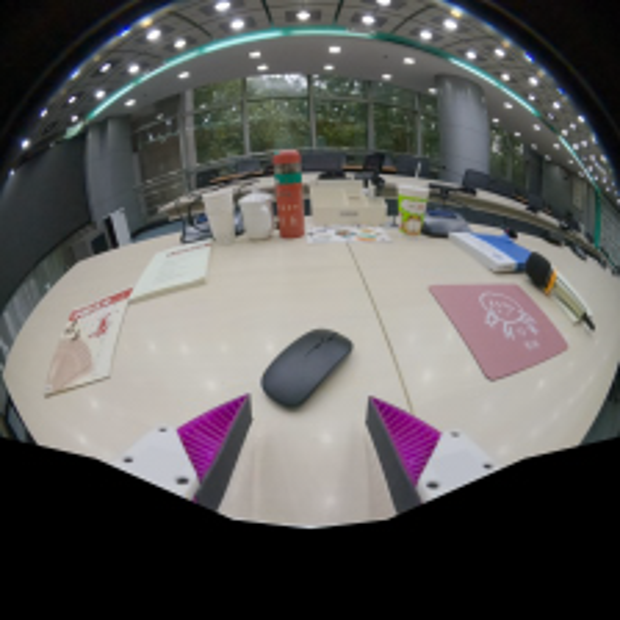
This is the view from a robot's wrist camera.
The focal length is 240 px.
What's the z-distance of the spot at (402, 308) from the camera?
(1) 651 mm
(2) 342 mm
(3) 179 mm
(2) 342 mm

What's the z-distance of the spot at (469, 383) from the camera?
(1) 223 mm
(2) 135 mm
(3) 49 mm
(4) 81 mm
(1) 223 mm

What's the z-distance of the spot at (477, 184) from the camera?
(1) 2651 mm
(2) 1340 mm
(1) 2651 mm

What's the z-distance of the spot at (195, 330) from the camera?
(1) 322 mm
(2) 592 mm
(1) 322 mm

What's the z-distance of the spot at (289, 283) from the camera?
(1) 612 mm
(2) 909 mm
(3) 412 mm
(3) 412 mm

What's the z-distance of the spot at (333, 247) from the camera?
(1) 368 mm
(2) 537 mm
(2) 537 mm

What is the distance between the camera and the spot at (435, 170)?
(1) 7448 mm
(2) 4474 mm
(2) 4474 mm

